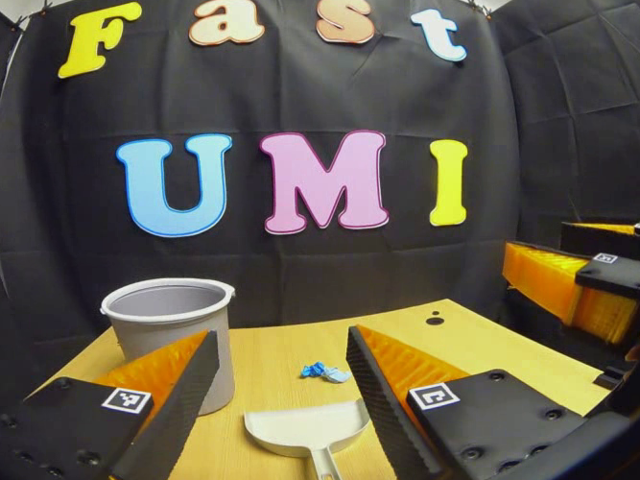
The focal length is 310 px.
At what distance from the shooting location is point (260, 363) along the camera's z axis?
644 mm

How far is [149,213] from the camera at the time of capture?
2.380 feet

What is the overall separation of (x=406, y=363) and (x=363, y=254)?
0.75 meters

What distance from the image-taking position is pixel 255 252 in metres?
0.80

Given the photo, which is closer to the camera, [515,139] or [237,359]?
[237,359]

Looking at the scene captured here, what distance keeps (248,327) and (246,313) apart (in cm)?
5.5

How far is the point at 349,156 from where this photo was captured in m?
0.81

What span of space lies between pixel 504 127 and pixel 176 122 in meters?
1.09

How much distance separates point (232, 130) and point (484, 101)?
858 millimetres

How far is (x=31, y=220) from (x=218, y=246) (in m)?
0.62

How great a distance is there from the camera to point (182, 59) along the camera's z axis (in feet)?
2.18

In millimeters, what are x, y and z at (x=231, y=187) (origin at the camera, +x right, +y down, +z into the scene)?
(-229, -153, 764)

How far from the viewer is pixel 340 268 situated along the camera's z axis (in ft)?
2.79

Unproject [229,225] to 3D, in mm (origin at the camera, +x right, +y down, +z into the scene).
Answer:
(-235, -42, 777)

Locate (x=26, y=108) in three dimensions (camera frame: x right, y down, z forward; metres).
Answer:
(-0.913, -0.444, 0.536)

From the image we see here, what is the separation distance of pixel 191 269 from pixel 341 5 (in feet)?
3.49

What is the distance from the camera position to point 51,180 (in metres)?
0.63

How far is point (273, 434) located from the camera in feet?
1.32

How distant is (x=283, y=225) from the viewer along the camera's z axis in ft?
2.63
